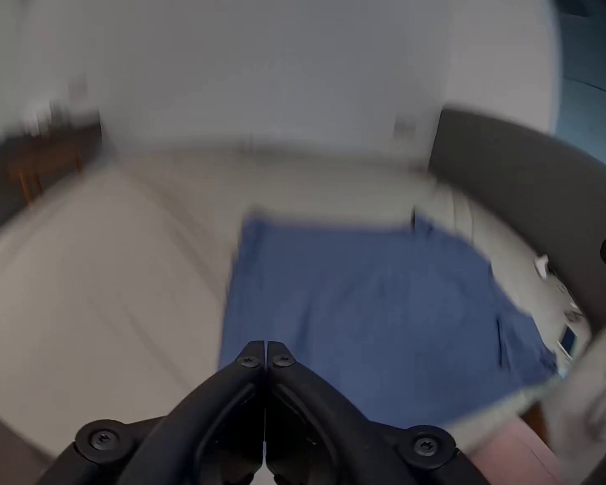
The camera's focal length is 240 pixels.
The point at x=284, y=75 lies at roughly 1136 mm from the camera.
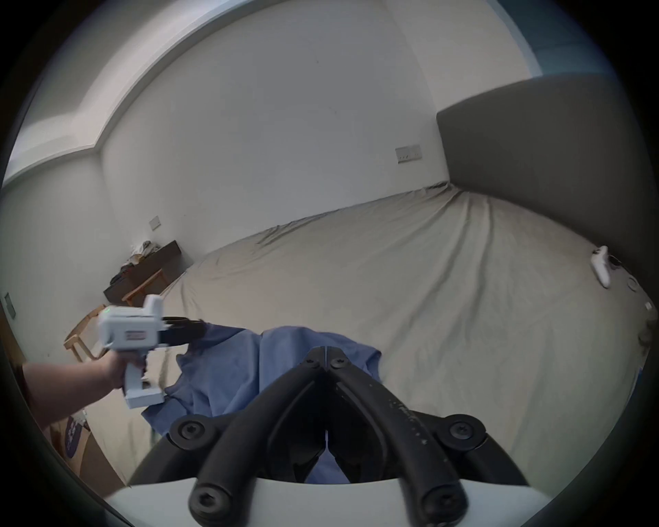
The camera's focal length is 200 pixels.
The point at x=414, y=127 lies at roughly 992 mm from the camera.
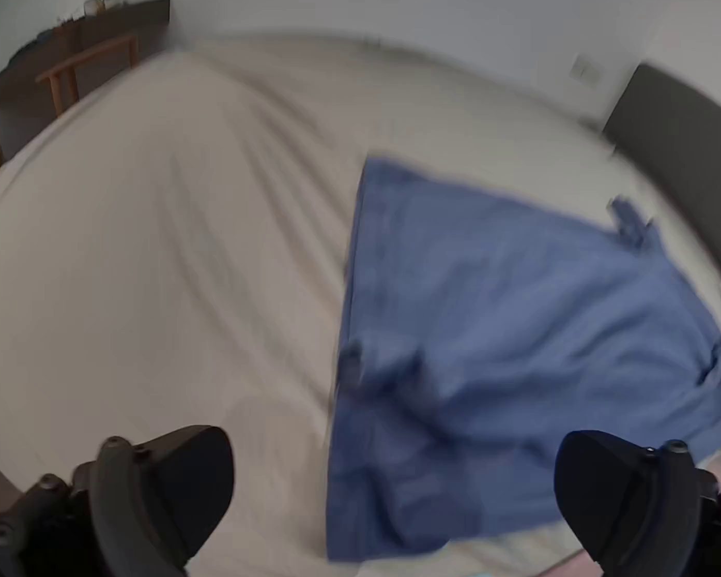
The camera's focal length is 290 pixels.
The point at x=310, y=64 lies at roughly 591 mm from the camera.
